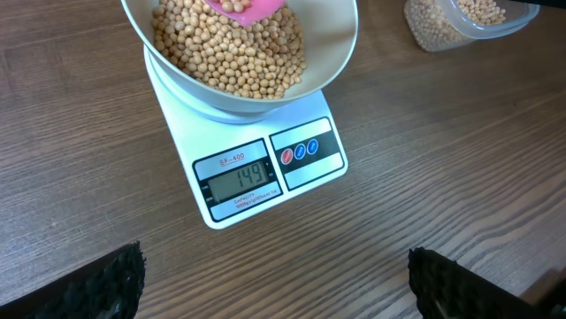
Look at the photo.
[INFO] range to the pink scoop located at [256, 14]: 18.5 cm
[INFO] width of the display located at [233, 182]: 2.0 cm
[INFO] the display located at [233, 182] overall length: 5.1 cm
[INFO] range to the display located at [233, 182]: 25.2 cm
